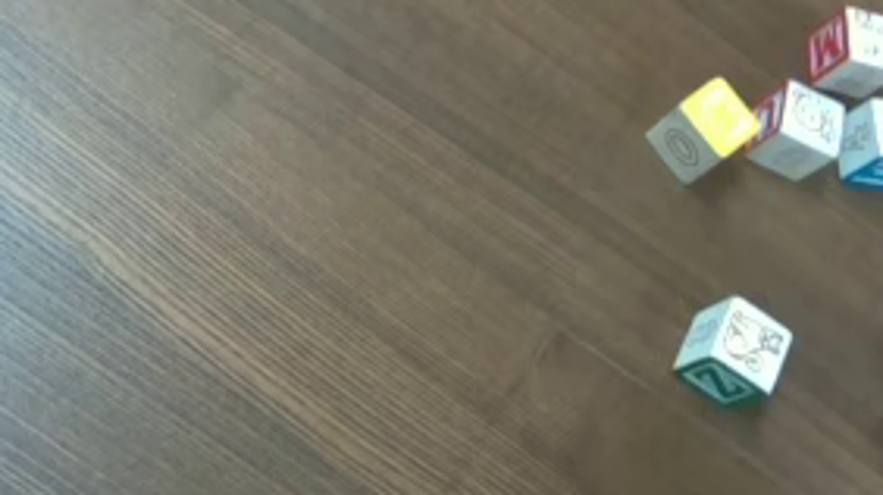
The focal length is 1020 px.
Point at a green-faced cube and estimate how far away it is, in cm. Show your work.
Pixel: (740, 343)
Edge pixels: (692, 324), (775, 380)
Size in the image = √((775 - 692)² + (380 - 324)²) = 100 px
Physical size ≈ 3.9 cm
Depth = focal length × physical size / size in the image = 1020 × 3.9 / 100 = 39.8 cm
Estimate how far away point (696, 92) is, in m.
0.444
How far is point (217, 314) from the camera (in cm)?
38.0
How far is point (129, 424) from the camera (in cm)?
35.8
